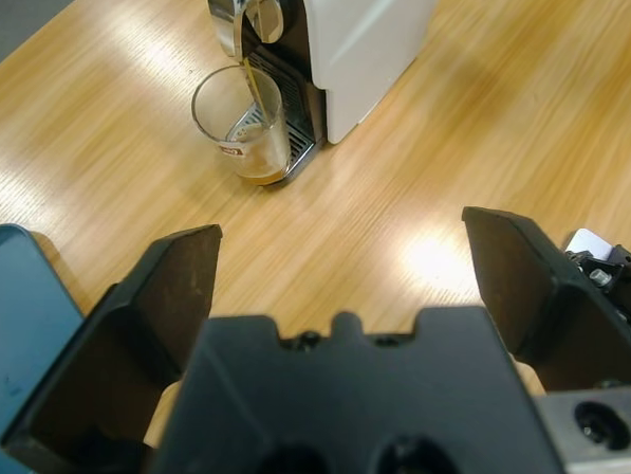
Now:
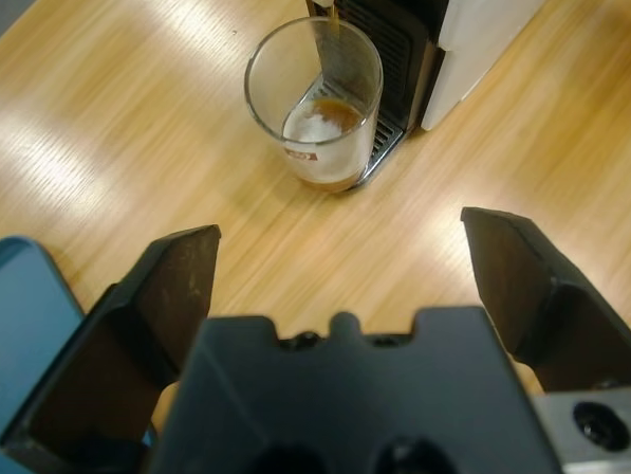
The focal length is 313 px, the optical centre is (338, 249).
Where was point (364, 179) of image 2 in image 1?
[287, 175]
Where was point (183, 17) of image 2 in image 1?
[150, 59]
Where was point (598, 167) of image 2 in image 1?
[453, 169]
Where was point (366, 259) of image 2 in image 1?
[290, 236]
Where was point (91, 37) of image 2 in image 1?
[73, 71]
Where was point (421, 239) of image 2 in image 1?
[331, 220]
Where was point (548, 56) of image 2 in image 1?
[419, 93]
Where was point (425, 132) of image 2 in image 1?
[333, 145]
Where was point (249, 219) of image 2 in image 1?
[201, 208]
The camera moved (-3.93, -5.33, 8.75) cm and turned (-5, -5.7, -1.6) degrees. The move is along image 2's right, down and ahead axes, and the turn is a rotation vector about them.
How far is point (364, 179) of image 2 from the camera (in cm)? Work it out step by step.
Match in image 1: (287, 175)
Lens distortion: small
With the camera's turn undone = (287, 175) rotated by (5, 5.7, 1.6) degrees = (320, 145)
Disparity in x = 320 - 364 = -44 px
Pixels from centre = 320 - 338 = -18 px
Depth = (focal length * move right - pixels from centre * move ahead) / disparity = (313 * (-3.93) - (-18) * 8.75) / (-44) = (-1230.09 - (-157.5)) / (-44) = -1072.59 / (-44) = 24.4 cm
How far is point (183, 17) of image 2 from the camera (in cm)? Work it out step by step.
Match in image 1: (150, 59)
Lens distortion: small
With the camera's turn undone = (150, 59) rotated by (5, 5.7, 1.6) degrees = (186, 26)
Disparity in y = 26 - 17 = 9 px, too small to triangulate
Depth by eye ≈ 29.7 cm
